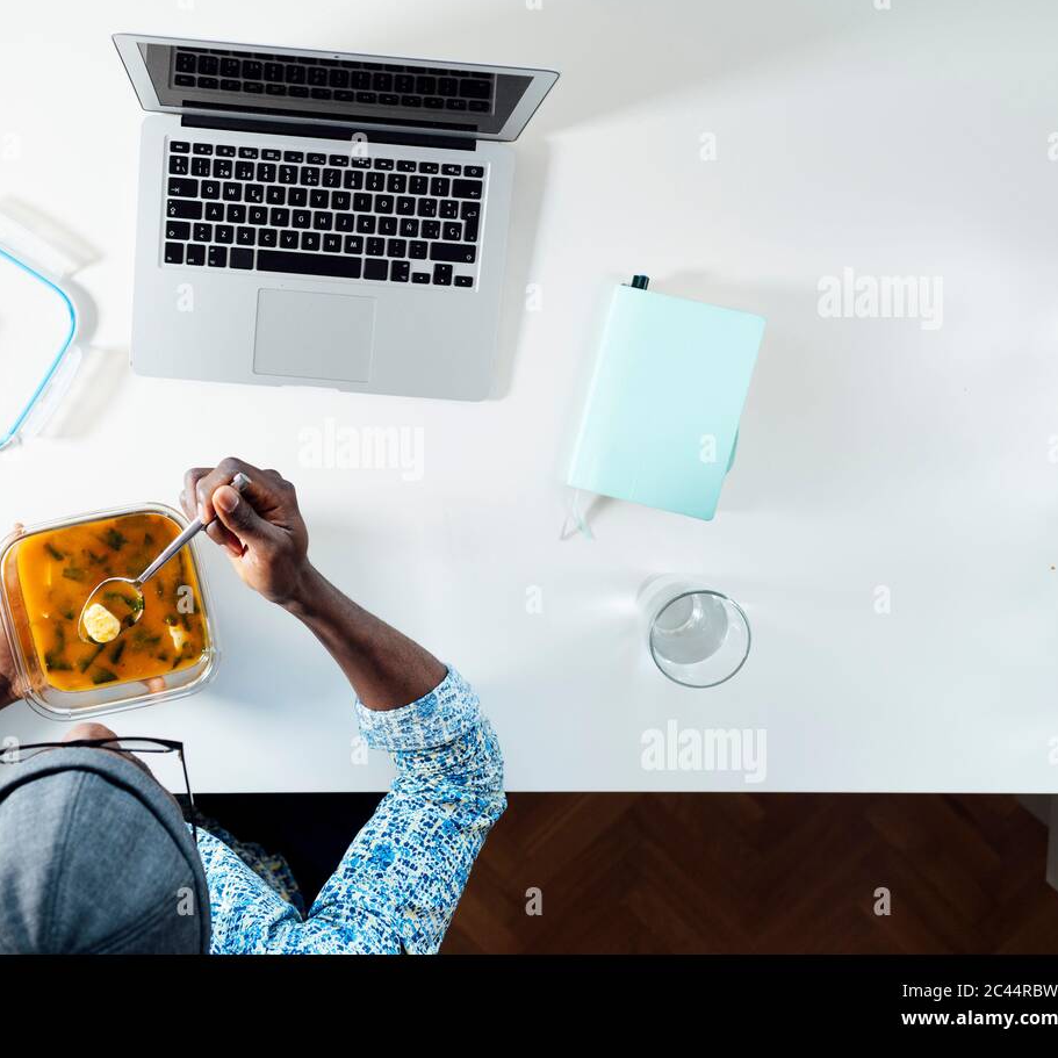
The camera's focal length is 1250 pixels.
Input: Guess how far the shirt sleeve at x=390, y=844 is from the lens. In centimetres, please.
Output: 106.4 centimetres.
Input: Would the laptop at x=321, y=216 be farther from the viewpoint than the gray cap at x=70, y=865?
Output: Yes.
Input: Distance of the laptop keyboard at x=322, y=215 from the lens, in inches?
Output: 42.0 inches.
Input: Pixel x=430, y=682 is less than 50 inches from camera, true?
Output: Yes.
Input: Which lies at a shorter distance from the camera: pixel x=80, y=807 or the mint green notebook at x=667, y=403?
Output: Pixel x=80, y=807.
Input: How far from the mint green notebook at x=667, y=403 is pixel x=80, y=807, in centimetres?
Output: 58.1 centimetres.
